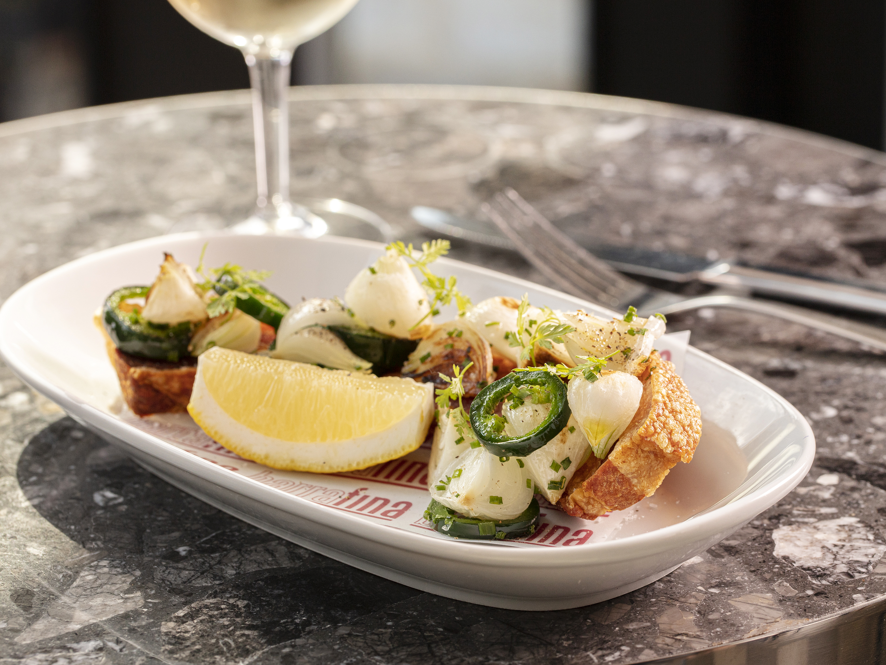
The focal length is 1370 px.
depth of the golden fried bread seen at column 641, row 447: 15 inches
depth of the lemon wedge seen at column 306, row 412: 17 inches
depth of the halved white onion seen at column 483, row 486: 15 inches
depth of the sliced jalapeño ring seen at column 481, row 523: 15 inches
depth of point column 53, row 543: 16 inches
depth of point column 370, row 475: 17 inches
